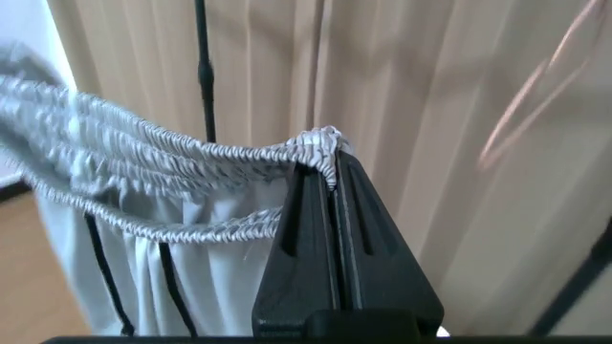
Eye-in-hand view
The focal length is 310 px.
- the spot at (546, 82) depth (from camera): 0.568 metres
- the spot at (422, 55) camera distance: 0.630 metres
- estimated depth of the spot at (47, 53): 1.160 metres
